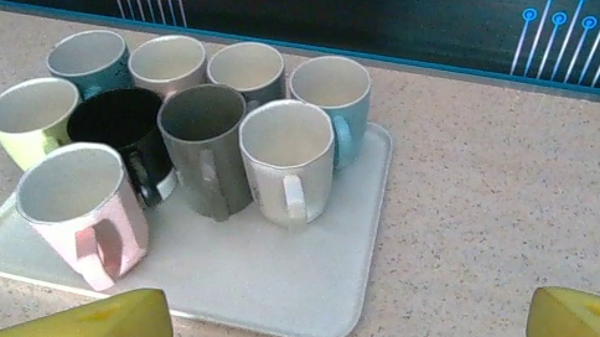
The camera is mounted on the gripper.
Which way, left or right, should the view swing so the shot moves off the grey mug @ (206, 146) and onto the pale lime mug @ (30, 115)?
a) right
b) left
b)
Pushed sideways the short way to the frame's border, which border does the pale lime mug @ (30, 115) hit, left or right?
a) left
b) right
a)
